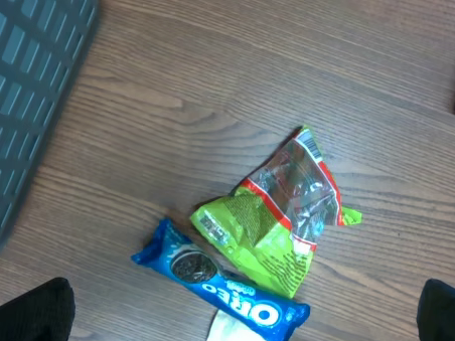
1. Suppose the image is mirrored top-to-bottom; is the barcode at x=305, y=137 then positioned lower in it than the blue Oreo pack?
Yes.
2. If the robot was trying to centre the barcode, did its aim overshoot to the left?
Yes.
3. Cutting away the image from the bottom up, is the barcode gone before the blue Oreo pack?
No.
